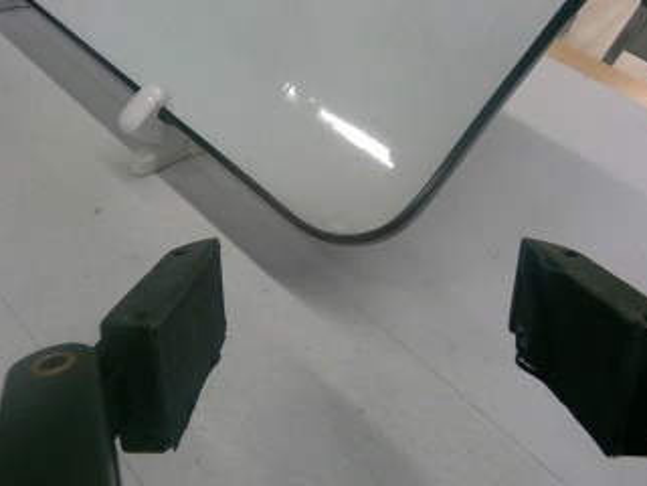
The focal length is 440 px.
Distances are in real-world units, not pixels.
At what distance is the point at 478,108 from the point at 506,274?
8.7 cm

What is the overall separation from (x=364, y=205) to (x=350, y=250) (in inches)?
1.75

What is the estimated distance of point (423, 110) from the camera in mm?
149

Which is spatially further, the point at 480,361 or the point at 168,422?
the point at 480,361

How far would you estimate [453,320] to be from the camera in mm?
179

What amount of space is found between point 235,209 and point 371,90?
0.261 feet

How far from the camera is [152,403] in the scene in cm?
6.9

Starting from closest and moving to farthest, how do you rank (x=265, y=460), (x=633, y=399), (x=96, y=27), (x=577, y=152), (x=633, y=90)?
1. (x=633, y=399)
2. (x=265, y=460)
3. (x=96, y=27)
4. (x=577, y=152)
5. (x=633, y=90)

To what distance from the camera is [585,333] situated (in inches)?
3.02

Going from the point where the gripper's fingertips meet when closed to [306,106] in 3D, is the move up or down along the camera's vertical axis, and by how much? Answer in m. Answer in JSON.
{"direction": "up", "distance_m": 0.057}

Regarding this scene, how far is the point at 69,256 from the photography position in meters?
0.169

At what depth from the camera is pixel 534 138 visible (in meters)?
0.272

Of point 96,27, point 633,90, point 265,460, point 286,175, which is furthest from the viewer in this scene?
point 633,90

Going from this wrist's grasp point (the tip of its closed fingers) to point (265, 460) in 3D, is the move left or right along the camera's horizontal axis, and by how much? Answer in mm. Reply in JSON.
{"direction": "left", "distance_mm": 28}

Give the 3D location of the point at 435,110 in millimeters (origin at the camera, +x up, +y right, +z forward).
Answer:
(45, 38, 147)

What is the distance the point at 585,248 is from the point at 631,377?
173mm

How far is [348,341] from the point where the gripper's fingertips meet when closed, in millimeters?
61

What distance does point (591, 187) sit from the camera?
251 mm

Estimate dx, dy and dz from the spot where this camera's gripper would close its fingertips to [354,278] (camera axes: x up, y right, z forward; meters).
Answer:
(-0.008, 0.003, 0.071)

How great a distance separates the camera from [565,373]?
0.269 ft

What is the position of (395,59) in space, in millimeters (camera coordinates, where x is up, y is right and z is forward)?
(65, 25, 154)

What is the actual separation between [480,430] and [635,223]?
0.163 m

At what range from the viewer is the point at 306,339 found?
16.3cm

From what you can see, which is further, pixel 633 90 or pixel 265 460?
pixel 633 90

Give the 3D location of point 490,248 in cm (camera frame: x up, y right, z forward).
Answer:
(-0.2, 7.9, 20.7)

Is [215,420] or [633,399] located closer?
[633,399]

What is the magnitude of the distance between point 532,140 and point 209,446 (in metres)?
0.248
